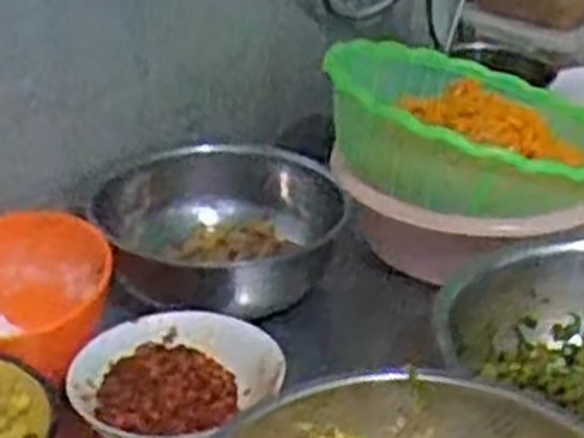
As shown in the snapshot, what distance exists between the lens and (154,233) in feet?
3.404

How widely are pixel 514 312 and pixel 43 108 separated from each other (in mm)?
418

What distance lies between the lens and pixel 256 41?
42.74 inches

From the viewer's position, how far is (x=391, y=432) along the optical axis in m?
0.688

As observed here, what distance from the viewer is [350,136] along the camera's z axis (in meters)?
0.979

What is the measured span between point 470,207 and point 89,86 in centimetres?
33.1

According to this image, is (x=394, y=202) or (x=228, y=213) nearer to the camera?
(x=394, y=202)

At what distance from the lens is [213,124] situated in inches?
40.72

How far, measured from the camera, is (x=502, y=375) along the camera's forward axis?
0.866 metres

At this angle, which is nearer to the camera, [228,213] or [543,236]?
[543,236]

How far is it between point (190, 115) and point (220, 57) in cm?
6.1

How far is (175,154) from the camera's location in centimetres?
101.9

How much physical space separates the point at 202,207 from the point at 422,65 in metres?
0.260

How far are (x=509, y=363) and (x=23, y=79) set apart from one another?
44.7cm

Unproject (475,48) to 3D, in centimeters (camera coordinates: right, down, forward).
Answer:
(23.3, -21.6, 140.5)

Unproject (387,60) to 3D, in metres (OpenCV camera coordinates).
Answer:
(0.095, -0.155, 1.091)

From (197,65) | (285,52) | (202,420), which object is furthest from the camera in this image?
(285,52)

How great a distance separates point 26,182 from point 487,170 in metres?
0.381

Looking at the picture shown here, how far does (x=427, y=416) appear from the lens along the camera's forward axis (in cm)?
68.4

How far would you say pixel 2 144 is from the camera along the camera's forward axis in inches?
36.45

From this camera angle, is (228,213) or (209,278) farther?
(228,213)

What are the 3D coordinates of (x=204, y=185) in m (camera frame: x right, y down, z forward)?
(-0.079, -0.030, 1.039)

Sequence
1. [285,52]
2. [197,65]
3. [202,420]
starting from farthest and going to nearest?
[285,52], [197,65], [202,420]
